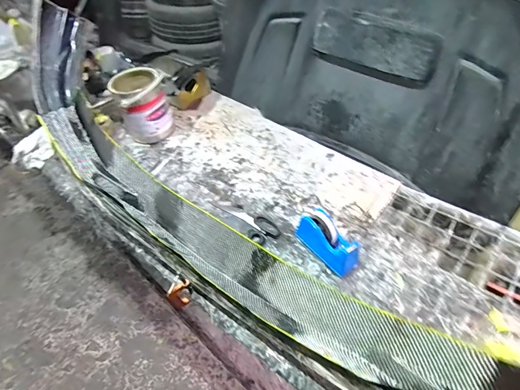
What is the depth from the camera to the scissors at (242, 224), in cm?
95.6
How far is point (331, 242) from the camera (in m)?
0.785
